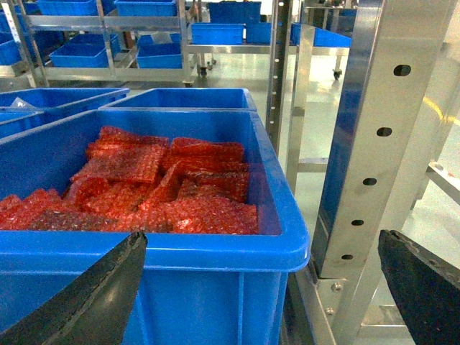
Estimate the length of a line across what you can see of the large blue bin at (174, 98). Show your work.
Actual span ≈ 35.0 cm
Endpoints: (128, 97), (252, 100)
Span in the image = √((252 − 128)² + (100 − 97)²) = 124 px
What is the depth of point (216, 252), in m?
0.167
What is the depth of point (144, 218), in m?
0.334
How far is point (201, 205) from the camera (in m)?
0.342
